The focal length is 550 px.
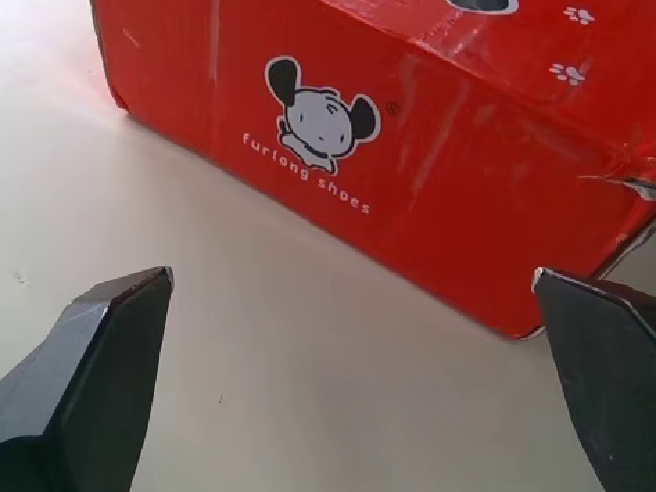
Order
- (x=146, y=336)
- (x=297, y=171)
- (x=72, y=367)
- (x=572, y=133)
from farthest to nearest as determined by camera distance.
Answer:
(x=297, y=171), (x=572, y=133), (x=146, y=336), (x=72, y=367)

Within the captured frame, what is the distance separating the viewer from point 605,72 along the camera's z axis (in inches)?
5.97

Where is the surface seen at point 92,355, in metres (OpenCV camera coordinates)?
(-0.029, 0.014, 0.066)

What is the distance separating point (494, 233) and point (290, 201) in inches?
3.03

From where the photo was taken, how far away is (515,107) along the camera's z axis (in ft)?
0.46

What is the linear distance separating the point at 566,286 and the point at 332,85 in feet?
0.32

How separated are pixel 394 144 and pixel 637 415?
0.11 metres

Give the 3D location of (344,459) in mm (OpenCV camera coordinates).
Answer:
(5, 60, 152)

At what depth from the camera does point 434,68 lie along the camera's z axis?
14.5cm

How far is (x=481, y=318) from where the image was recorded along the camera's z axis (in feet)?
0.63

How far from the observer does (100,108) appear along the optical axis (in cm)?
23.1

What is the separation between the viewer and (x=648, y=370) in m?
0.07

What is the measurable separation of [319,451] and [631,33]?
0.15 m

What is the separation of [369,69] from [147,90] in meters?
0.10

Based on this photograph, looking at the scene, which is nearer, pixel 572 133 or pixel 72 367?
pixel 72 367

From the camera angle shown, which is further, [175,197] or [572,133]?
[175,197]

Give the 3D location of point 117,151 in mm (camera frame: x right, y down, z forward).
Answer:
(-84, -38, 218)

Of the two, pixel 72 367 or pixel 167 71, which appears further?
pixel 167 71

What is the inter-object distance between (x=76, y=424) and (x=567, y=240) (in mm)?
135

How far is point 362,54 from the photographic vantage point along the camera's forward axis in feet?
0.50

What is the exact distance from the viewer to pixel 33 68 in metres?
0.24

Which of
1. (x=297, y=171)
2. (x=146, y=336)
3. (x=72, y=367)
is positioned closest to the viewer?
(x=72, y=367)

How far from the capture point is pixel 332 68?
160mm
